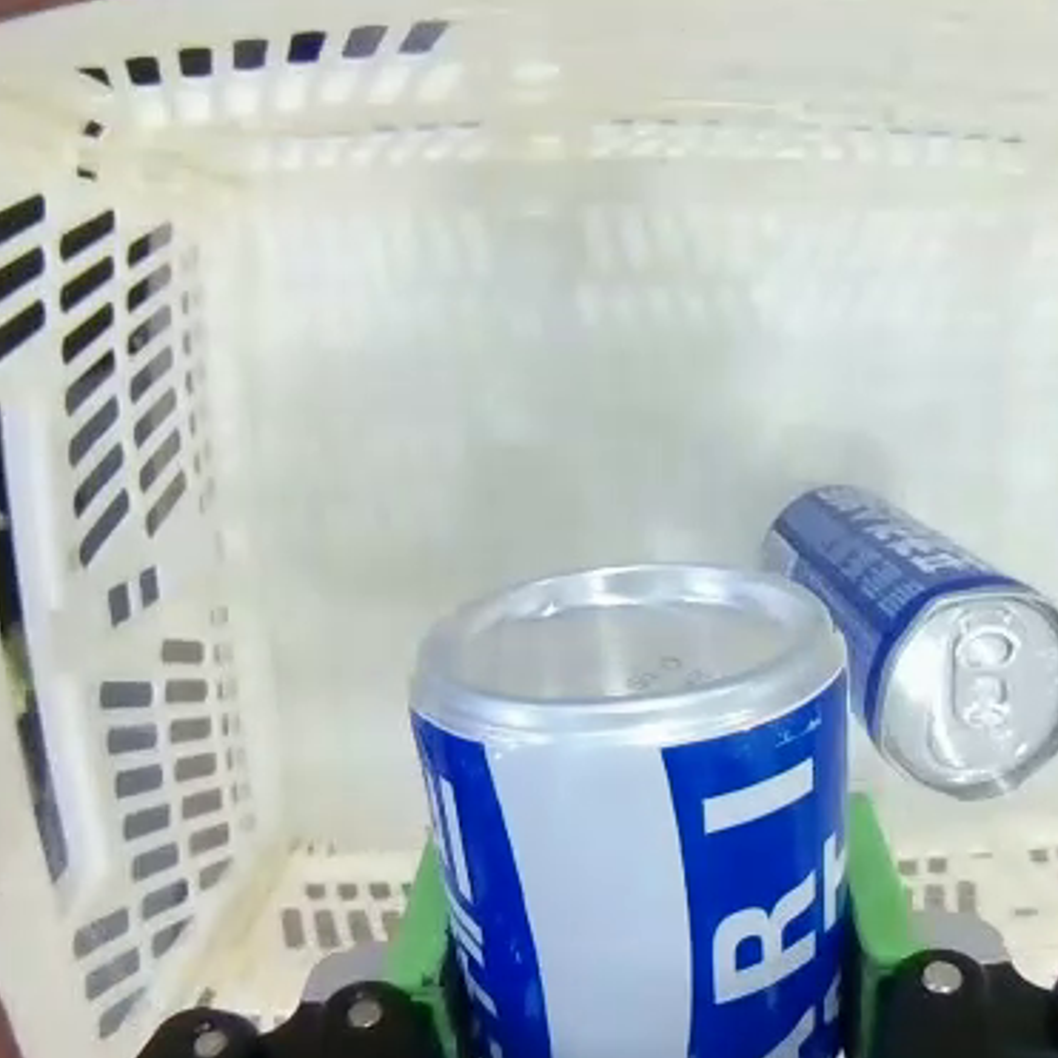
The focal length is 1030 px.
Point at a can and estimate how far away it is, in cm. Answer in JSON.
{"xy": [628, 725], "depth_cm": 10.1}
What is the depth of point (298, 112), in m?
0.223
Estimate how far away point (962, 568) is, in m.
0.225
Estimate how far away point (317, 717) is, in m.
0.354
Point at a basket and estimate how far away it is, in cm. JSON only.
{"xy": [286, 275], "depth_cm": 31.9}
